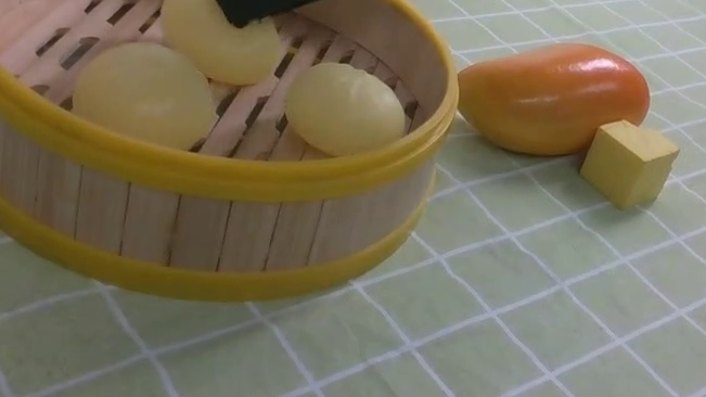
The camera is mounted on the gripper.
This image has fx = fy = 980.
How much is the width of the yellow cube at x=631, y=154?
4.7 cm
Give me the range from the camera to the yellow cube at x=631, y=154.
52.8 cm
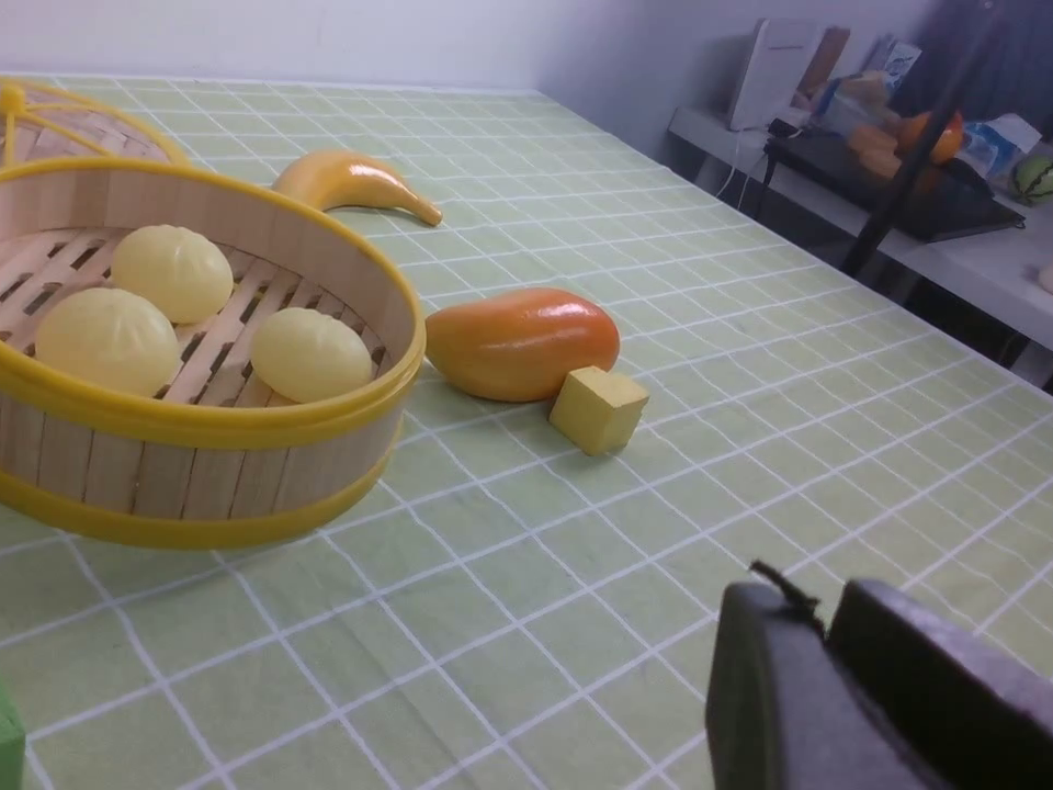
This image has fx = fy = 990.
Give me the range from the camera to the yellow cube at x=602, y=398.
52.7 cm
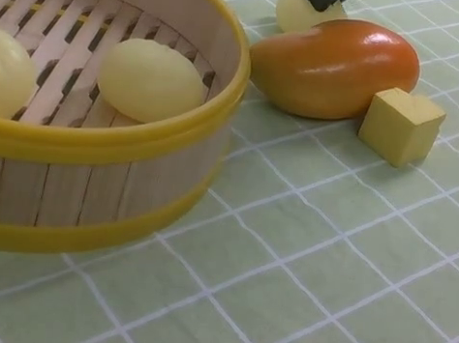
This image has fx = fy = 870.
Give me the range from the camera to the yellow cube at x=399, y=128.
53.5 cm
